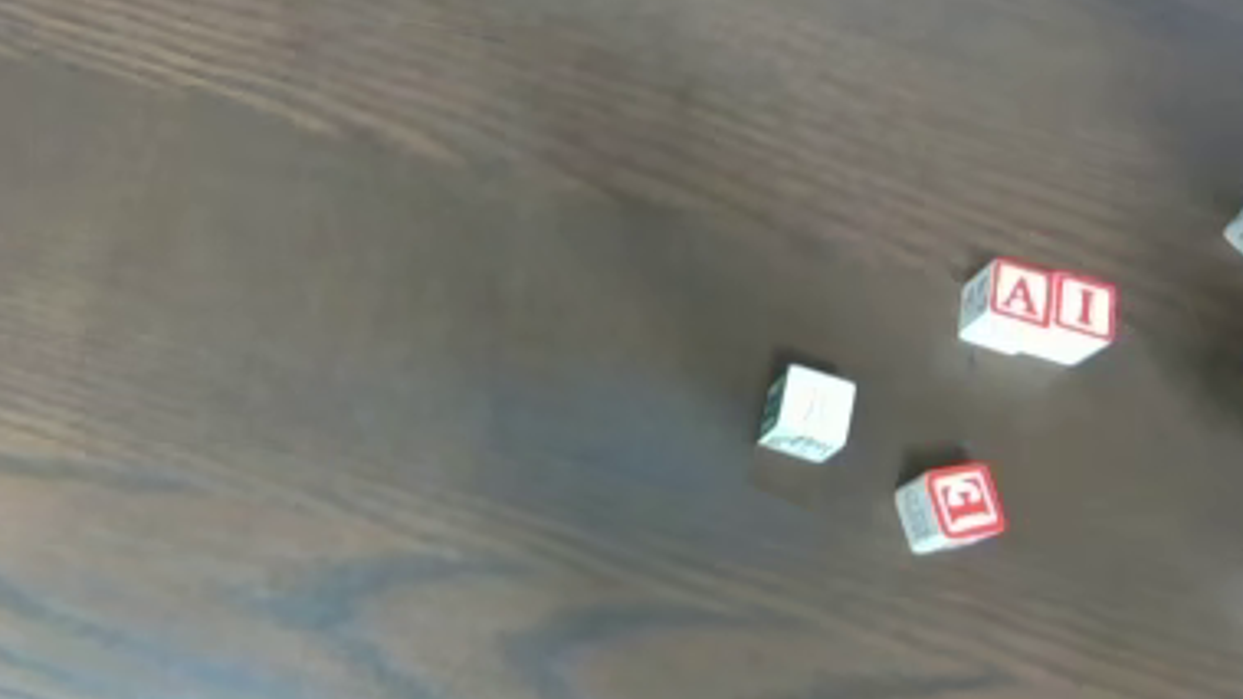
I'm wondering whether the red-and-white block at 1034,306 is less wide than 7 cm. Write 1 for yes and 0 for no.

1

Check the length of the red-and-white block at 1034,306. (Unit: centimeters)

6.8

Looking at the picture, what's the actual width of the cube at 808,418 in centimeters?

3.5

